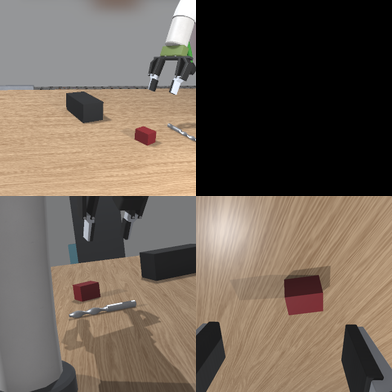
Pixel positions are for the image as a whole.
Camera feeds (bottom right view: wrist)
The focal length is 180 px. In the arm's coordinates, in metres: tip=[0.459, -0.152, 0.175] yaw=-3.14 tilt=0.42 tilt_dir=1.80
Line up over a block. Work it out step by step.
Block: at (303, 295)
Where the gripper would land: (280, 234)
Offset right in the picture ≈ 0.022 m
Offset up in the picture ≈ -0.058 m
Picture right, in the arm's axes = (cos(yaw), sin(yaw)) = (cos(-3.14), sin(-3.14)) = (-1.000, -0.002)
Picture up, in the arm's axes = (-sin(yaw), cos(yaw)) = (0.002, -1.000)
Move = offset right × picture right + offset up × picture up = 0.022 × (-1.000, -0.002) + (-0.058) × (0.002, -1.000) = (-0.022, 0.058) m
New position = tip + move = (0.459, -0.152) + (-0.022, 0.058) = (0.437, -0.094) m
Distance to move = √((-0.022)² + 0.058²) = 0.062 m
Lined up to begin with (within 0.02 m)? 0.062 ≥ 0.02, so no
